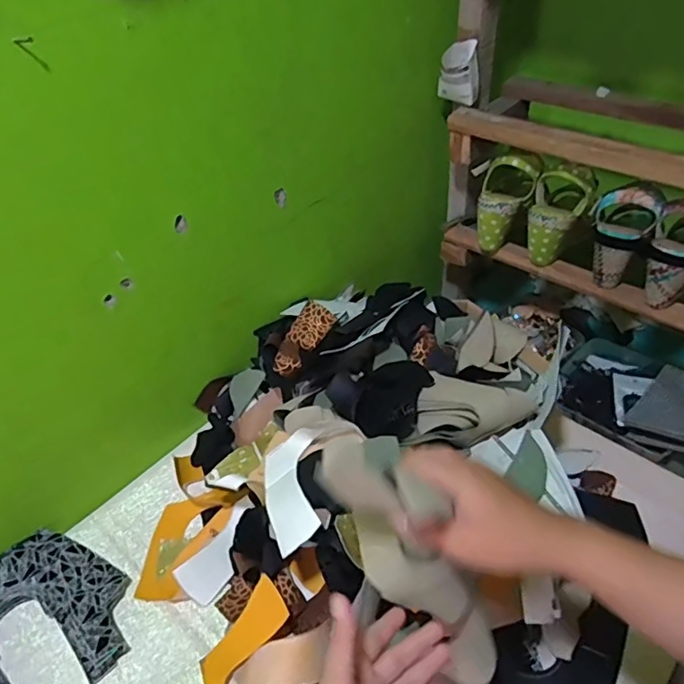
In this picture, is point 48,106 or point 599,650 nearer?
point 48,106

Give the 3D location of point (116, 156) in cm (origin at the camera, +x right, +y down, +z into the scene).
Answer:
(-22.1, -18.1, 53.5)

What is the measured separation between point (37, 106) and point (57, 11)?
3.01 inches

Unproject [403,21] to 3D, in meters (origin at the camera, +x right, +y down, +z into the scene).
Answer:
(0.086, -0.447, 0.765)

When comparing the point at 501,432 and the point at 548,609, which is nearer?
the point at 548,609

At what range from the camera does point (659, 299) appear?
73.7 centimetres

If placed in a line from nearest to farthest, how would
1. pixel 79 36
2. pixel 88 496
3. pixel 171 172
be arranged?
pixel 79 36 < pixel 171 172 < pixel 88 496

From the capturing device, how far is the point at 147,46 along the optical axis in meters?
0.513

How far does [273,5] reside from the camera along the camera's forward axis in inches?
23.73

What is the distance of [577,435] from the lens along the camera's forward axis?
728mm

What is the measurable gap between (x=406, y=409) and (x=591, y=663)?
0.306 meters

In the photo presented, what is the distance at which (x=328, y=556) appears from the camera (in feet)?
1.689

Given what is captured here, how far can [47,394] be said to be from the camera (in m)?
0.591

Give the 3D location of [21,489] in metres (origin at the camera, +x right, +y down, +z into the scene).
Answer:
(-0.367, 0.169, 0.627)

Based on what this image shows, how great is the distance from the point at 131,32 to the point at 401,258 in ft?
1.932

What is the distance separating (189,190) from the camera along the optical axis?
616 mm

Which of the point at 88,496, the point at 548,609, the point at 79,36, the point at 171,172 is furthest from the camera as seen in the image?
the point at 88,496

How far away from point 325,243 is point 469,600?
21.52 inches

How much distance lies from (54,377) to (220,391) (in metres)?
0.237

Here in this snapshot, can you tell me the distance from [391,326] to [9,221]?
0.438 m

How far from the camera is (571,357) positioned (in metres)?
0.952

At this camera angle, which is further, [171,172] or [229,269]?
[229,269]

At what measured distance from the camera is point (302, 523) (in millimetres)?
529
